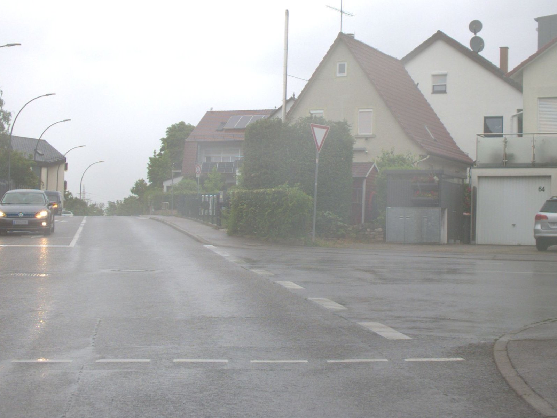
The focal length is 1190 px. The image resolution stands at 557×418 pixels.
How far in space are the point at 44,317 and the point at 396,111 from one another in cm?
4817

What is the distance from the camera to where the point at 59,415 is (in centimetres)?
816

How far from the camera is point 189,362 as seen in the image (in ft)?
34.6

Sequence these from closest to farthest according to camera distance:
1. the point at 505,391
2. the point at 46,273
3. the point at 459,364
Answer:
the point at 505,391 < the point at 459,364 < the point at 46,273

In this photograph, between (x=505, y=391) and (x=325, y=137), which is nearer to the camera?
(x=505, y=391)

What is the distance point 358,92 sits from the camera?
203ft

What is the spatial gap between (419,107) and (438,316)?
50.5 metres

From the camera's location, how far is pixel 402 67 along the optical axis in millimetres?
67321

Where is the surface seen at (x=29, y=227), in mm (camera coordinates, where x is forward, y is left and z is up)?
(36743, 7703, -575)

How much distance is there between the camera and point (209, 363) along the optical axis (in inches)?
417

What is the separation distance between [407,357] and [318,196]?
68.4 feet

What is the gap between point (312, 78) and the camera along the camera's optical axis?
63071 millimetres

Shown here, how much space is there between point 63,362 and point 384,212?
3085cm

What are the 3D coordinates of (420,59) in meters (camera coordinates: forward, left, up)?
(73.22, -8.67, 9.10)

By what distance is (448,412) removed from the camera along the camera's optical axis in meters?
8.37

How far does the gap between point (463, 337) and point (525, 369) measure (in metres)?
2.22

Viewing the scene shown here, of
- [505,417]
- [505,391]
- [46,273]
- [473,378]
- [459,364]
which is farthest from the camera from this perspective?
[46,273]

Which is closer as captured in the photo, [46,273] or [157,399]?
[157,399]

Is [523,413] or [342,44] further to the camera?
[342,44]

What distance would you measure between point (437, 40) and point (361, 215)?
118 feet

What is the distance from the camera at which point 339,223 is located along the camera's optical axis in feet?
123

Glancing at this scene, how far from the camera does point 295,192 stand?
32.3 m

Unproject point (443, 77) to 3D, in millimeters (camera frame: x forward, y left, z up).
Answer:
(72739, -10028, 7913)
